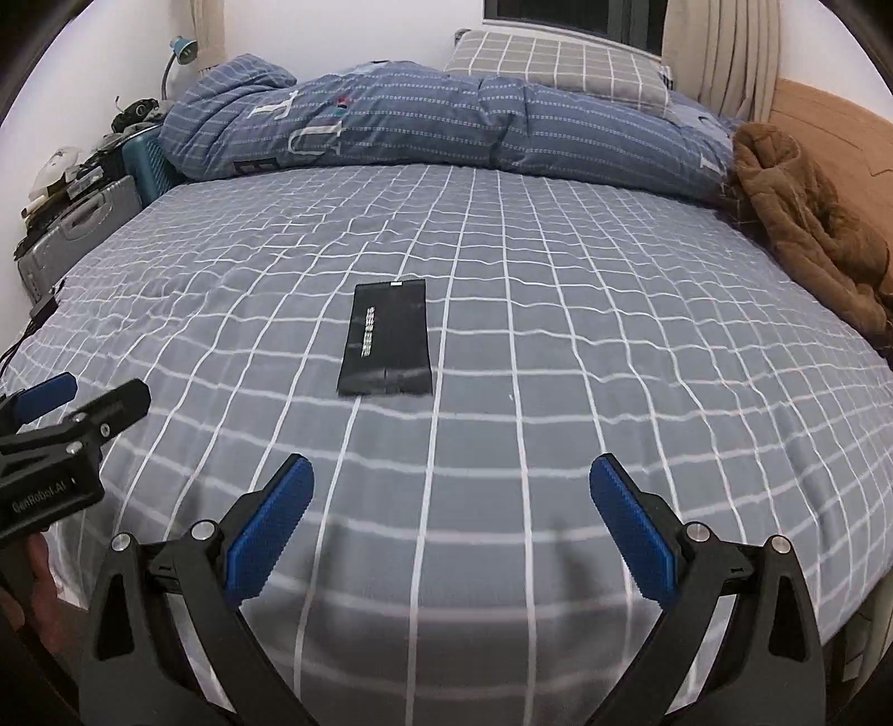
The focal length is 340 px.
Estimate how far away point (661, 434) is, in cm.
19.3
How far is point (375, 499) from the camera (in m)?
0.158
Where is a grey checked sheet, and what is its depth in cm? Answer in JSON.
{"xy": [451, 578], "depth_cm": 13.0}
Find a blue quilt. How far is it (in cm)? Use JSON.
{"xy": [246, 119], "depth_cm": 60.5}
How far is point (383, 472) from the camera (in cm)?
17.0
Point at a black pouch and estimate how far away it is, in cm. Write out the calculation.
Pixel: (385, 351)
Endpoints: (347, 337), (427, 336)
Apparent size = √((427 − 347)² + (337 − 336)²) = 80 px
True size ≈ 5.8 cm
Distance from the camera = focal length × true size / apparent size = 340 × 5.8 / 80 = 24.6 cm
